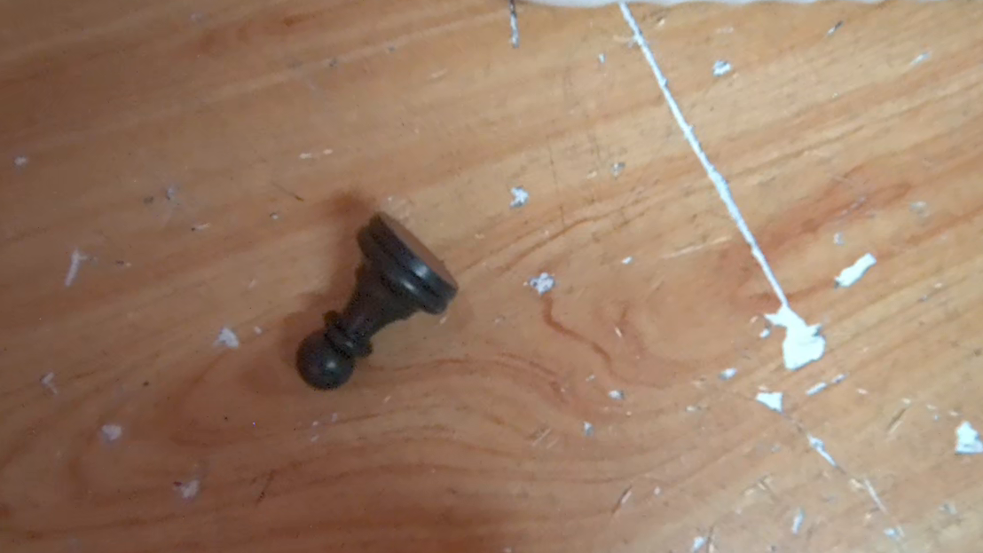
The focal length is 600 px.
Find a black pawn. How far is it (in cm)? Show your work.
Position in the image: (403, 285)
Edges: (300, 372), (425, 247)
Size in the image = √((425 − 300)² + (372 − 247)²) = 177 px
Real size ≈ 3.4 cm
Distance from the camera = focal length × real size ÷ size in the image = 600 × 3.4 ÷ 177 = 11.5 cm
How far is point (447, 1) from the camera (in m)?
0.13
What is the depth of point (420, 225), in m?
0.13
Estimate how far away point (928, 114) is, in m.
0.14
